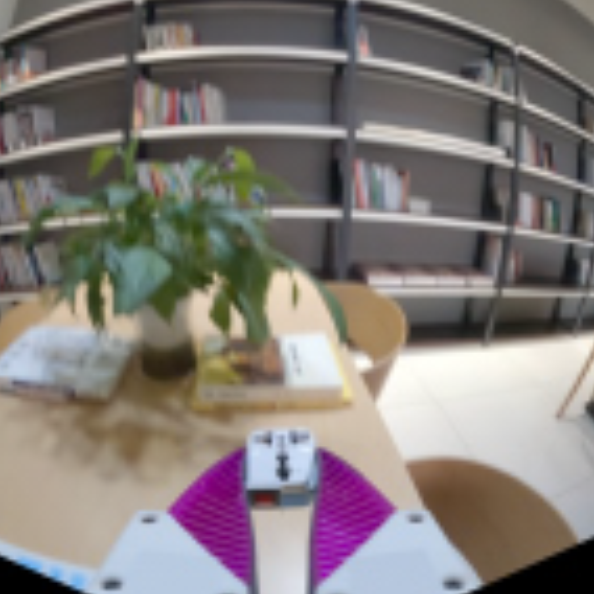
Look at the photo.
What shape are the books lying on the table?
They are flat and rectangular.
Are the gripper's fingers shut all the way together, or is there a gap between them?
The gripper is open, with a gap between its two purple fingers.
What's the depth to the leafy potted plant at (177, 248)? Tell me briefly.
Roughly 337 mm.
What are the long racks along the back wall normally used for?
They are shelves, normally used for storing and displaying books.
